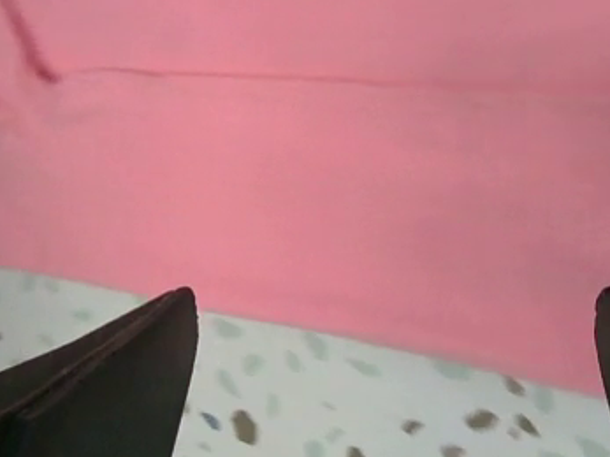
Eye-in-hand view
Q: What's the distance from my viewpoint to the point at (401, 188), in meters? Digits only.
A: 0.265
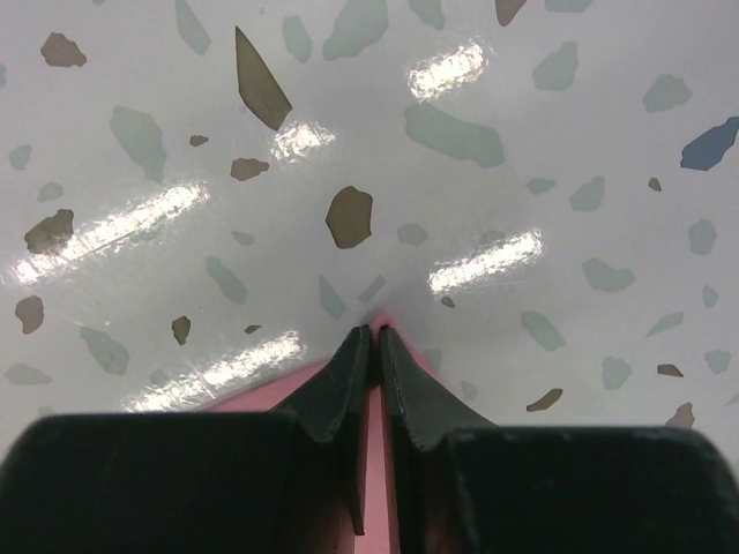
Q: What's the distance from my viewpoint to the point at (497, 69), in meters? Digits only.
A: 0.126
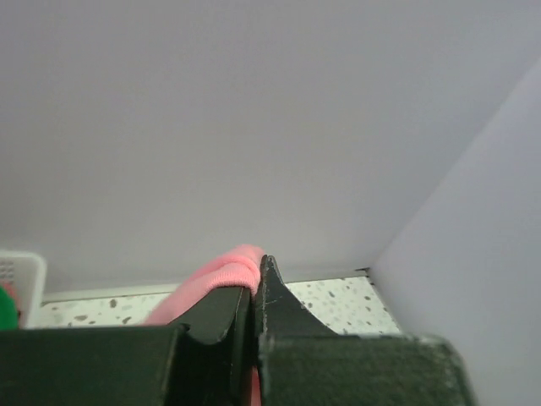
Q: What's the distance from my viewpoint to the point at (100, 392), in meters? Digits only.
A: 0.030
